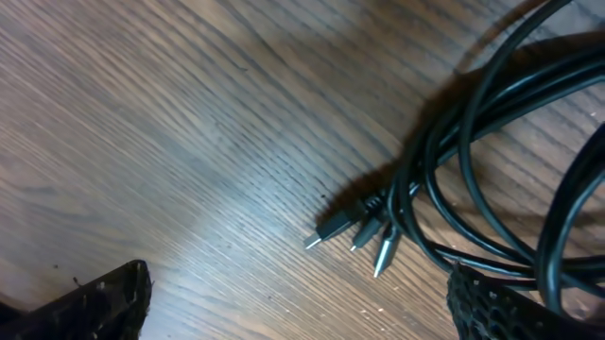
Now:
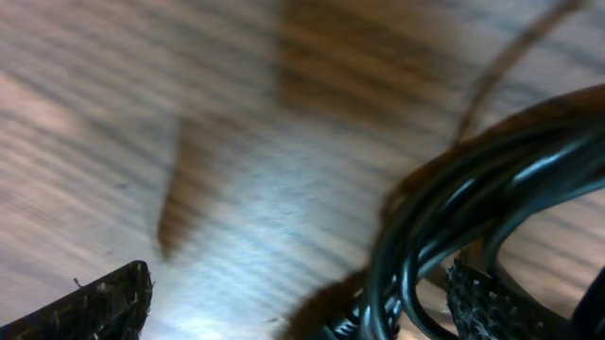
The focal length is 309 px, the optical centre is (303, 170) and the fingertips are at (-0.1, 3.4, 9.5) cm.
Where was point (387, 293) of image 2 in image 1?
[413, 174]
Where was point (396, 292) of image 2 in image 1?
[420, 174]
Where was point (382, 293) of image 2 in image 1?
[409, 173]
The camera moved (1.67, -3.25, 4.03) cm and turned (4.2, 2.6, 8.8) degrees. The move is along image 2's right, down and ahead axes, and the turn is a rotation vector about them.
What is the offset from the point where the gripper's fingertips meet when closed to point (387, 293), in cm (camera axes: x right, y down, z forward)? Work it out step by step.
Match in image 1: (413, 174)
Lens distortion: small
With the camera's turn undone = (413, 174) rotated by (-4.2, -2.6, -8.8) degrees = (399, 181)
Disparity in y = 181 - 293 = -112 px
Pixels from centre = 181 - 170 = 11 px
Depth = (focal length * move down - pixels from centre * move ahead) / disparity = (309 * (-3.25) - 11 * 4.03) / (-112) = (-1004.25 - 44.33) / (-112) = -1048.58 / (-112) = 9.4 cm
Right of the camera = (x - centre x) * depth / focal length = (387 - 303) * 9.4 / 309 = 2.6 cm
Down from the camera = (y - centre y) * depth / focal length = (293 - 170) * 9.4 / 309 = 3.7 cm
Offset = (right, down, depth) - fingertips = (2.6, 3.7, 9.4) - (-0.1, 3.4, 9.5) = (2.7, 0.3, -0.1) cm
Between the fingers? maybe
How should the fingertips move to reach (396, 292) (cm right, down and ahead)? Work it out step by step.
Match in image 1: (420, 174)
Lens distortion: small
With the camera's turn undone = (420, 174) rotated by (-4.2, -2.6, -8.8) degrees = (405, 180)
Disparity in y = 180 - 292 = -112 px
Pixels from centre = 180 - 170 = 10 px
Depth = (focal length * move down - pixels from centre * move ahead) / disparity = (309 * (-3.25) - 10 * 4.03) / (-112) = (-1004.25 - 40.3) / (-112) = -1044.55 / (-112) = 9.3 cm
Right of the camera = (x - centre x) * depth / focal length = (396 - 303) * 9.3 / 309 = 2.8 cm
Down from the camera = (y - centre y) * depth / focal length = (292 - 170) * 9.3 / 309 = 3.7 cm
Offset = (right, down, depth) - fingertips = (2.8, 3.7, 9.3) - (-0.1, 3.4, 9.5) = (2.9, 0.3, -0.2) cm
Between the fingers? maybe
